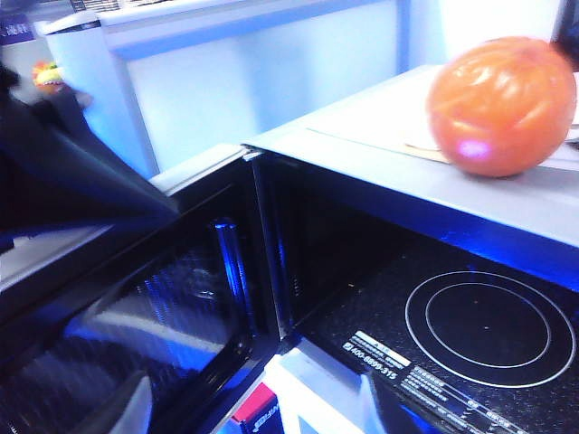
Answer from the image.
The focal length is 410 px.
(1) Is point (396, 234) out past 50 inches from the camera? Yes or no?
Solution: no
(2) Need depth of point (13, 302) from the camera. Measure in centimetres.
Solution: 22.9 centimetres
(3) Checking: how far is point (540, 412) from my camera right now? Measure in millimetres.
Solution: 345 millimetres
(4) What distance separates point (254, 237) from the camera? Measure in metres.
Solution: 0.373 metres
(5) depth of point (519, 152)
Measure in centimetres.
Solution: 21.6 centimetres
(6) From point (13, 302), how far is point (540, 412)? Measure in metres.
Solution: 0.398 metres
